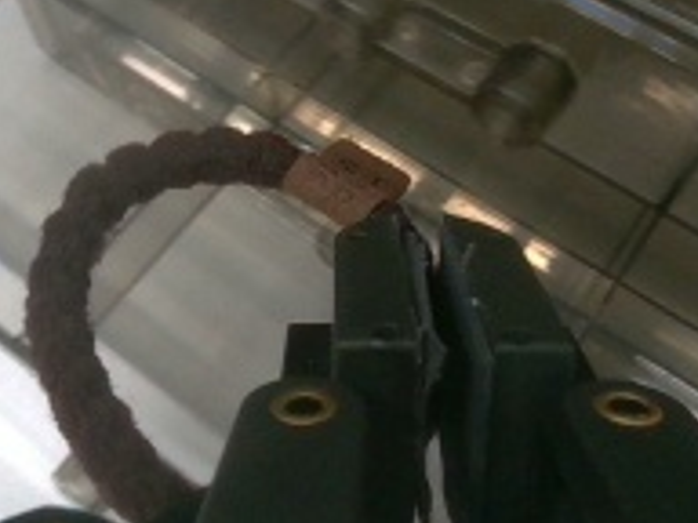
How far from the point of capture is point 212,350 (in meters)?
0.179

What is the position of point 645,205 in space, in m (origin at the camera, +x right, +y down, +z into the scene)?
(0.043, -0.008, 0.116)

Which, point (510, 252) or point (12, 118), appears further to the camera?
point (12, 118)

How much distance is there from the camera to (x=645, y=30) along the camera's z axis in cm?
9.1

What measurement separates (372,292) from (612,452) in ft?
0.100

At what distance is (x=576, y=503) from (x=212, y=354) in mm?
121

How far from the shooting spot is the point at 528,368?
0.076 m

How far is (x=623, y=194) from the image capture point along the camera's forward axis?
4.61 inches

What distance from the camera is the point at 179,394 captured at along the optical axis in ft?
0.572

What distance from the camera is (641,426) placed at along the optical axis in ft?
0.226

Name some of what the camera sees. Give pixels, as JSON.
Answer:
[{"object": "dark braided band", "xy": [67, 299]}]

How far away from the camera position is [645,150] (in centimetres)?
10.6

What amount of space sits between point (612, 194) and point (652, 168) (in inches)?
0.42

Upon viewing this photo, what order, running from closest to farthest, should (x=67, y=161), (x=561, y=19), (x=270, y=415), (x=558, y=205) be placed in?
(x=270, y=415) → (x=561, y=19) → (x=558, y=205) → (x=67, y=161)

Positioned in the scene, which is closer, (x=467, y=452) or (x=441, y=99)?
(x=467, y=452)

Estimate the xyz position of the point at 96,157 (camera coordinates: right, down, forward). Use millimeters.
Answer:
(-64, -27, 200)

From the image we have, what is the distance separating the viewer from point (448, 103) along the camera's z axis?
0.362 feet

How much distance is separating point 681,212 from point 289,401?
0.226 feet
